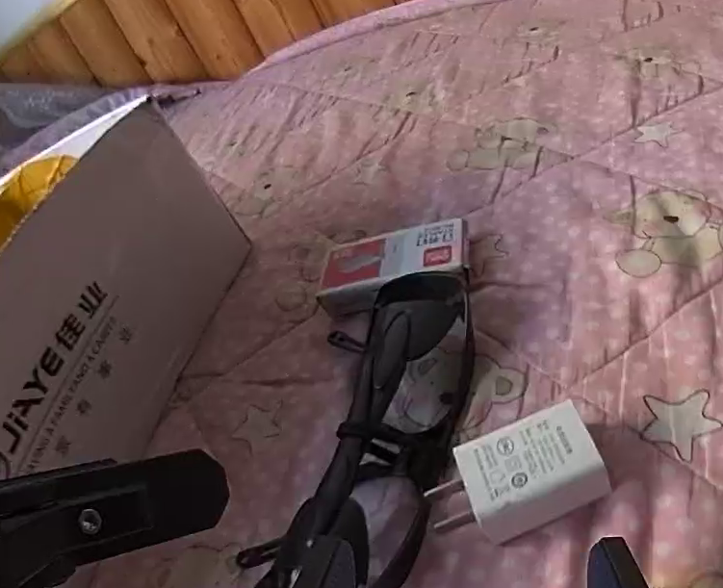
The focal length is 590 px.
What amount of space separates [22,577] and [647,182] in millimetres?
287

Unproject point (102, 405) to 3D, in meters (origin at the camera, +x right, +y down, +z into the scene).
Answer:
(-0.126, 0.048, 0.264)

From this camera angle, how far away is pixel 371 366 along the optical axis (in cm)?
22.4

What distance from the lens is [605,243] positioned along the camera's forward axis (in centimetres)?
24.4

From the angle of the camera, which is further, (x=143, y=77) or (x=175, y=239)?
(x=143, y=77)

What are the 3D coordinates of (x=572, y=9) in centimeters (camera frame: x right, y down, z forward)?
(17.3, -26.2, 46.4)

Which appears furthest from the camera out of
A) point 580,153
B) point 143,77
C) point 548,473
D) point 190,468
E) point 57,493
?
point 143,77

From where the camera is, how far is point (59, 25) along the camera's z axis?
2.364ft

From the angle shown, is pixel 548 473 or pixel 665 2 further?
pixel 665 2

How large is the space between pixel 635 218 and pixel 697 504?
0.141 metres

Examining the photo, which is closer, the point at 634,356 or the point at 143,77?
the point at 634,356

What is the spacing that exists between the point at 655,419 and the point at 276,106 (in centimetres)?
47.4

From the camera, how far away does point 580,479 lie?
15.9 centimetres

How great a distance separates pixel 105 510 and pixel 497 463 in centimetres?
11.6

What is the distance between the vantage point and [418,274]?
0.253m

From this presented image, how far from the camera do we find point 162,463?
0.398 feet

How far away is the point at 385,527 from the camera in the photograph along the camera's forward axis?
19.5 centimetres

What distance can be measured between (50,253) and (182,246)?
85mm

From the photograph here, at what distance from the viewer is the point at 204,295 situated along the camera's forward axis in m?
0.332

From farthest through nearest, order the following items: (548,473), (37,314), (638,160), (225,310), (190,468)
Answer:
1. (225,310)
2. (638,160)
3. (37,314)
4. (548,473)
5. (190,468)

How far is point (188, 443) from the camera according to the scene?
27.3cm

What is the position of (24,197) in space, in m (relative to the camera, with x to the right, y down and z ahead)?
(-0.261, -0.084, 0.403)

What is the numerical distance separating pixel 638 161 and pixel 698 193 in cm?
4.3
